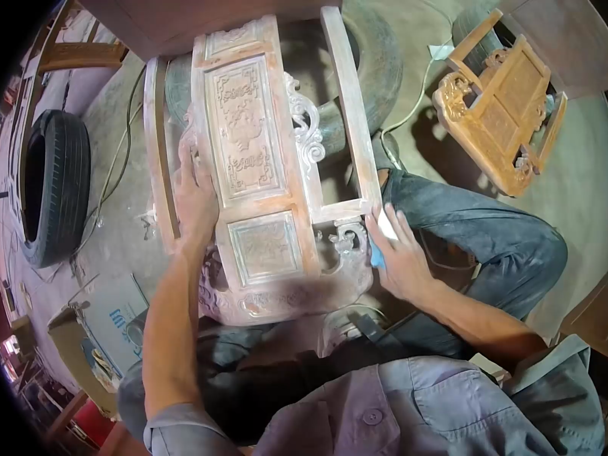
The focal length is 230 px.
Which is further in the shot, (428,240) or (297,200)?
(428,240)

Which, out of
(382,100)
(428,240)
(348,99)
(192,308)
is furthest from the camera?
(428,240)

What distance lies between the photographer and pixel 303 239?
0.392 meters

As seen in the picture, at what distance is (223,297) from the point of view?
1.362 ft

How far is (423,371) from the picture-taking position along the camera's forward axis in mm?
203

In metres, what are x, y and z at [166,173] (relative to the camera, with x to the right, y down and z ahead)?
(-0.275, -0.107, 0.395)

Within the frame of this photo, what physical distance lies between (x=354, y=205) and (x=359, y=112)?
16.2 centimetres

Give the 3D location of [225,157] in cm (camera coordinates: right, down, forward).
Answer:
(-13.9, -12.2, 38.0)

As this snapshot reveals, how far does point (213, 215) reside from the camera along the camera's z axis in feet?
1.233

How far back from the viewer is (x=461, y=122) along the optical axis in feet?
1.303

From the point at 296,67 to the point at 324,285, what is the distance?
574 mm

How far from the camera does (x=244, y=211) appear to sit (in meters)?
0.398

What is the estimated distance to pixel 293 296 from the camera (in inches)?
15.98

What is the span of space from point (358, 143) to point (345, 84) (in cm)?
11.1

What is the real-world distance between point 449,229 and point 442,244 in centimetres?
21.9

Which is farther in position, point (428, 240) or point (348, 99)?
point (428, 240)

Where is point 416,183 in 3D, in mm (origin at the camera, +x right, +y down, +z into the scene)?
(229, -94, 437)

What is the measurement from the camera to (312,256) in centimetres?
39.4

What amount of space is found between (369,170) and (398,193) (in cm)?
12.3

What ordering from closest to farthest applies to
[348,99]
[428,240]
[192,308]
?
[192,308] < [348,99] < [428,240]

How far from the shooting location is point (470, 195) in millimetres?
371

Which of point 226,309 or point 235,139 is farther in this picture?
point 226,309

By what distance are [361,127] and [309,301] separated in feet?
1.044
